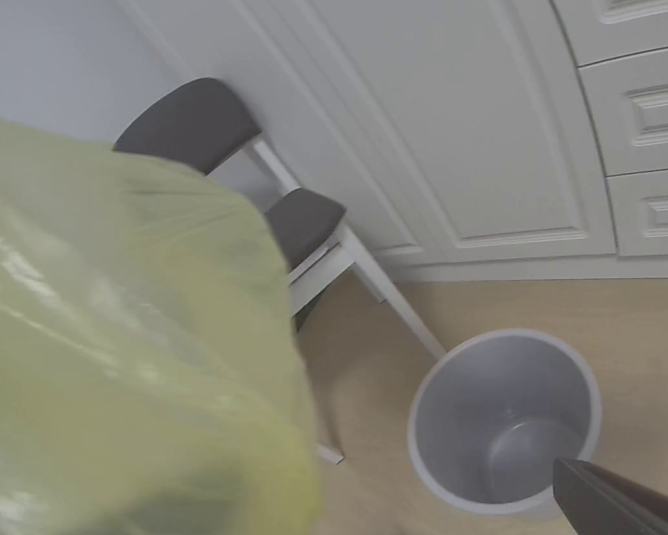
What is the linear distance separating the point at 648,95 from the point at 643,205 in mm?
193

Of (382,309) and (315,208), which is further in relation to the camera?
(382,309)

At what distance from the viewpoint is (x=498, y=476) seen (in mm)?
448

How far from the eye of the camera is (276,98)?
69.9 centimetres

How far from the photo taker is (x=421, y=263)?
2.861 feet

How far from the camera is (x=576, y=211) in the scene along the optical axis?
0.497 meters

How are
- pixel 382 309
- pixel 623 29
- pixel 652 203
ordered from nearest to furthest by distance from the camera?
pixel 623 29
pixel 652 203
pixel 382 309

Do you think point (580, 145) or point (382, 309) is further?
point (382, 309)

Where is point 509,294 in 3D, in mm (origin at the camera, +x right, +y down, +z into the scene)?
(416, 60, 718)

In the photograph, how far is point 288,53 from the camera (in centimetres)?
58.9

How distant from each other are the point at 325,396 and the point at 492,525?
55.8cm

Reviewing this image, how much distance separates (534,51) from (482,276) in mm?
546

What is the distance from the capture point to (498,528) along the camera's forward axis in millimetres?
384

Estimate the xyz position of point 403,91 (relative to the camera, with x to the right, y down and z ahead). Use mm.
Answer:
(110, -303, 532)

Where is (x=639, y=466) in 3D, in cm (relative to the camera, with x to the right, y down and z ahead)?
(43.9, 28.8, 30.4)

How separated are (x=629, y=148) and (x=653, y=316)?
0.322m

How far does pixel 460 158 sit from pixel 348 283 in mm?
738

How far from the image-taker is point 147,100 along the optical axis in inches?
31.91

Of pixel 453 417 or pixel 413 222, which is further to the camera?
pixel 413 222

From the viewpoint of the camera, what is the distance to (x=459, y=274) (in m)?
0.839

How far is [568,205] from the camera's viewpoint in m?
0.501

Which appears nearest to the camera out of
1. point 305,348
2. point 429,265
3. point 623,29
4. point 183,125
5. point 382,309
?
point 623,29

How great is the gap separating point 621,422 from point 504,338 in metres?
0.277
